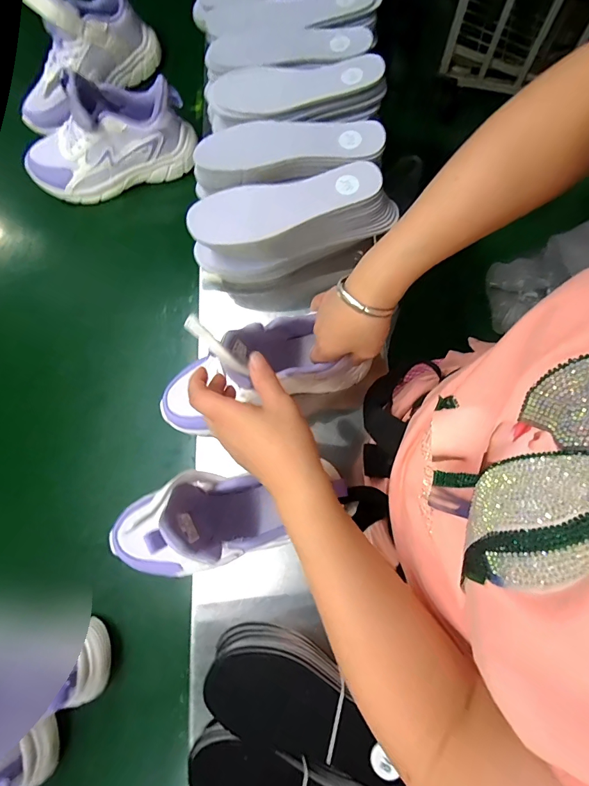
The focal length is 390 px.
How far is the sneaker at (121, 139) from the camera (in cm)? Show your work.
Opposite edges: (25, 153), (193, 153)
Physical size parallel to the image plane: about 23.5 cm
Size in pixels = 193 - 25 = 168 px
Distance = focal length * physical size / size in pixels = 390 * 23.5 / 168 = 54.6 cm
